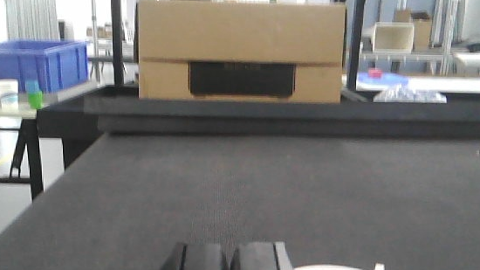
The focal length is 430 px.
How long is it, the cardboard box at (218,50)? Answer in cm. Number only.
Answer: 44
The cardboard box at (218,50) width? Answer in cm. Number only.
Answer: 21
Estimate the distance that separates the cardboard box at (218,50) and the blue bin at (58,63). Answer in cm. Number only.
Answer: 81
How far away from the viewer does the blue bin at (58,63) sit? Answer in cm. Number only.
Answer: 151
